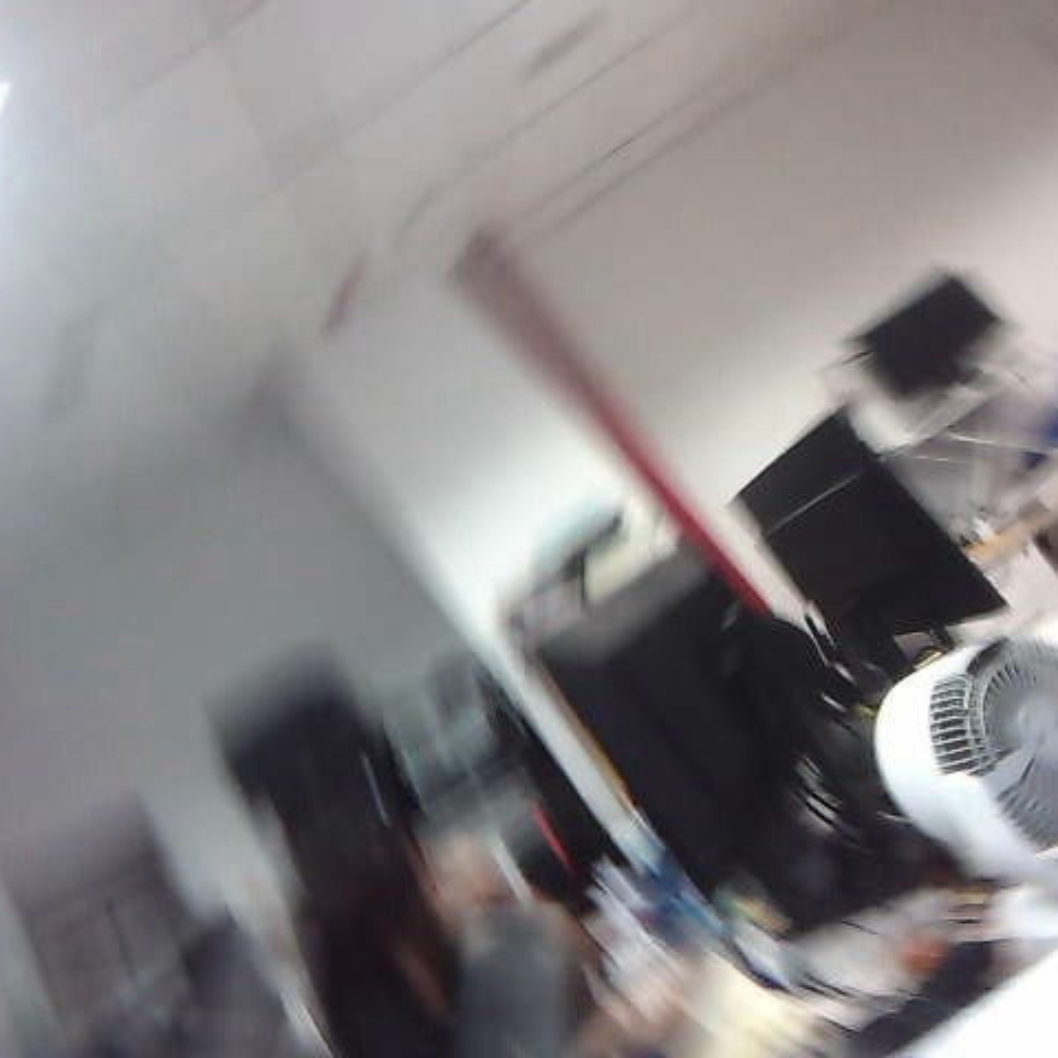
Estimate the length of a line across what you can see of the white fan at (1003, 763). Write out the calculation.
Actual size: about 22.8 cm
Endpoints: (1000, 642), (1007, 880)
Size in the image = sqrt((1007 - 1000)^2 + (880 - 642)^2) = 238 px
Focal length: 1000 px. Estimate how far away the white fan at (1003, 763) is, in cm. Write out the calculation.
Depth = focal length * actual size / size in the image = 1000 * 22.8 / 238 = 95.8 cm
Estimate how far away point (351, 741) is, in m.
2.809
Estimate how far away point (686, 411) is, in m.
3.193
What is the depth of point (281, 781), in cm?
277.2
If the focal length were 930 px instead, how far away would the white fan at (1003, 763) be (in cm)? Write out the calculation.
Depth = focal length * actual size / size in the image = 930 * 22.8 / 238 = 89.1 cm
